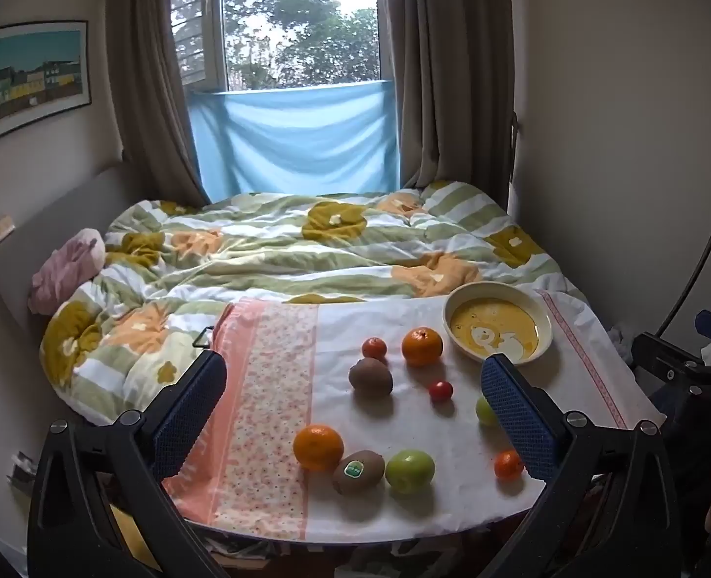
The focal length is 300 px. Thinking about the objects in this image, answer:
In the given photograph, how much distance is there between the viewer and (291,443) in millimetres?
344

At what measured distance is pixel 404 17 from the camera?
0.915 metres

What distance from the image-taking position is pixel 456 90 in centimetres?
108.9

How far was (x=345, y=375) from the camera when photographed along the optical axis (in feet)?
1.417

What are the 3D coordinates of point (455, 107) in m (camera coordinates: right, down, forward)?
(0.458, -0.817, 1.132)

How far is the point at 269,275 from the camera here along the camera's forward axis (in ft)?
3.161

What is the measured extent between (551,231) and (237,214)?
56.86 inches

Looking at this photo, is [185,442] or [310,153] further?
[310,153]

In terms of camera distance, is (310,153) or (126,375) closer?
(126,375)

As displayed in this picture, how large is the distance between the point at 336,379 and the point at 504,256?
0.795 metres

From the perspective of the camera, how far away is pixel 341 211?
3.767 feet

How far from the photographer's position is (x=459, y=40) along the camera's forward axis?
942 mm

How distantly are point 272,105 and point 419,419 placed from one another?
5.215ft

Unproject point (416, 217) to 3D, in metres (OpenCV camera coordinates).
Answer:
(0.251, -0.289, 1.191)

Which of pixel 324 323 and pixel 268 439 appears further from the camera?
pixel 324 323

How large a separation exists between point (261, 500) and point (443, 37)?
61.69 inches

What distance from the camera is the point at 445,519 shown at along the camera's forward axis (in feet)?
0.819

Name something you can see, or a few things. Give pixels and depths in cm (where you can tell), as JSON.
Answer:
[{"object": "rumpled flowered duvet", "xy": [283, 247], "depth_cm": 106.0}, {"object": "white towel", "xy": [405, 497], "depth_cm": 28.1}, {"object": "empty yellow bowl", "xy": [498, 328], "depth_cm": 47.4}, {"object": "pink cloth", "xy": [64, 274]}]
